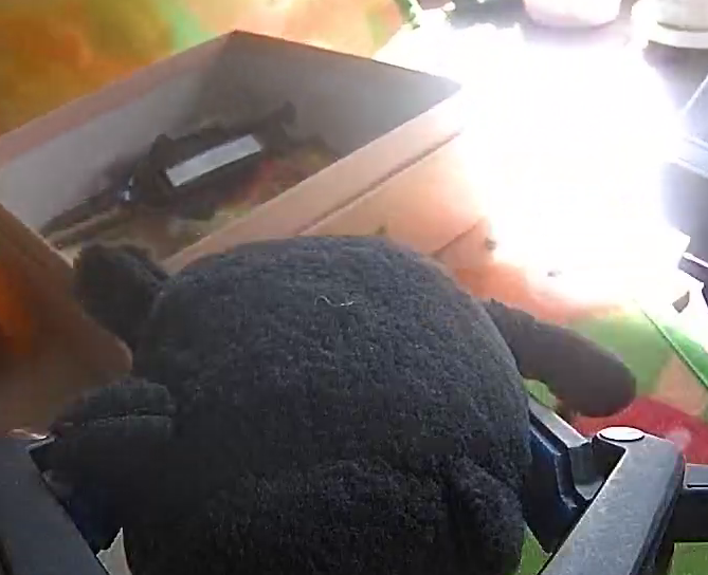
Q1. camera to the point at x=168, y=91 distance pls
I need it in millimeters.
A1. 446 mm.

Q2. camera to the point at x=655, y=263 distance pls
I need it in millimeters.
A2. 328 mm.

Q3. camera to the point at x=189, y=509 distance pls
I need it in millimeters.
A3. 97 mm.

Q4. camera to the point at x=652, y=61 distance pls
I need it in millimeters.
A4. 1761 mm.

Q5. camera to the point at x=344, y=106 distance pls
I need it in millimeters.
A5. 419 mm.

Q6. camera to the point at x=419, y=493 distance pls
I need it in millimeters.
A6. 99 mm.

